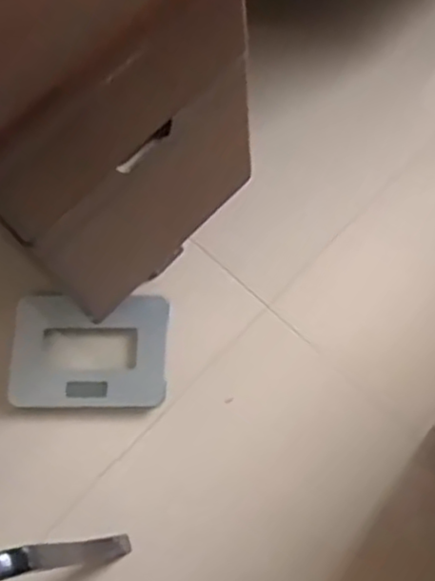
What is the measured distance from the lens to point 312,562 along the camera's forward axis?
64.15 inches

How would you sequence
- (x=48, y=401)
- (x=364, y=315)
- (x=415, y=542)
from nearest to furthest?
(x=48, y=401) → (x=415, y=542) → (x=364, y=315)

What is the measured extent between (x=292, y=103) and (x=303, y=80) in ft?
0.302

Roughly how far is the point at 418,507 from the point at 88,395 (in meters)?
0.893

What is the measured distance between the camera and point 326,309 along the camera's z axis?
2.610 metres

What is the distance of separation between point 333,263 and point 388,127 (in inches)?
20.91

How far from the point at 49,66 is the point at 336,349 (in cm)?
207.0

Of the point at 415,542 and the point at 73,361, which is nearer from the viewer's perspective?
the point at 73,361

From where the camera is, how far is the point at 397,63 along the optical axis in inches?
89.37

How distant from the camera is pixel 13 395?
1.277 m

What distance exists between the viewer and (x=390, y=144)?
2479mm

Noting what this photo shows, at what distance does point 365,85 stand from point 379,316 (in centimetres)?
91.2

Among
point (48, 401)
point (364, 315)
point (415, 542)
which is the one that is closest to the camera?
point (48, 401)

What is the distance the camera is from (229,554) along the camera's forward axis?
5.274 feet

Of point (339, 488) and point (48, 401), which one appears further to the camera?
point (339, 488)

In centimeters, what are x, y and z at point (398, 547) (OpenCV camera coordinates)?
(44.4, 63.0, 162.4)

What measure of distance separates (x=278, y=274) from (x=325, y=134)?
0.518 meters

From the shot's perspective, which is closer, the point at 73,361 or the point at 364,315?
the point at 73,361

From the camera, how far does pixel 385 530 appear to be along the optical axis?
1645mm

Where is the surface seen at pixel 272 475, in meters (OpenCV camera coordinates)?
(0.145, 0.481, 1.760)

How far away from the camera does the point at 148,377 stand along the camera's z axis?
1309 mm

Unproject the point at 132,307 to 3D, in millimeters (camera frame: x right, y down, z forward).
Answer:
(-153, 33, 1310)

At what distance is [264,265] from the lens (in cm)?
247.8
